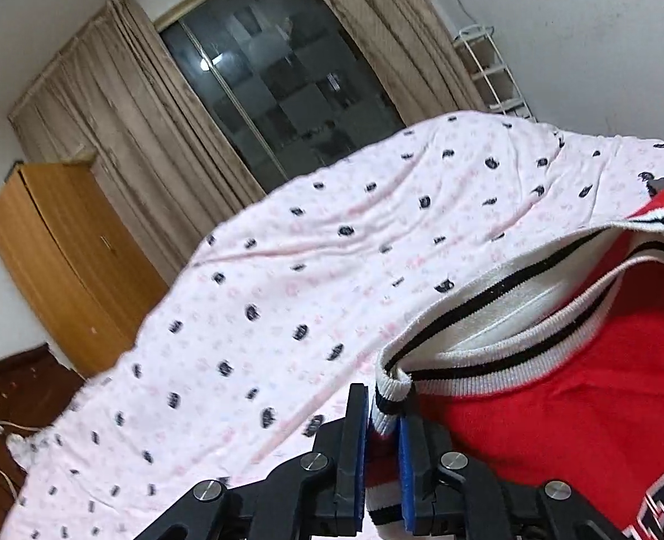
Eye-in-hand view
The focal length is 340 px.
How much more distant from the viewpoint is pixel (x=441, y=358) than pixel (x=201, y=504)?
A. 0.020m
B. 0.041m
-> B
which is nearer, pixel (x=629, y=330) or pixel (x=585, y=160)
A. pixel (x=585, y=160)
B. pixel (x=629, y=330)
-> B
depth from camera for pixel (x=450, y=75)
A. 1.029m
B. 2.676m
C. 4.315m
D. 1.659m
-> D
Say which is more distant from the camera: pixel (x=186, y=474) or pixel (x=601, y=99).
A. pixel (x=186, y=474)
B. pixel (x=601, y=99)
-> B
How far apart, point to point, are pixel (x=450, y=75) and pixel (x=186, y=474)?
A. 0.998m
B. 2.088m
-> B
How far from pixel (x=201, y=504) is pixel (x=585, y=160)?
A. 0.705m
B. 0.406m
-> A
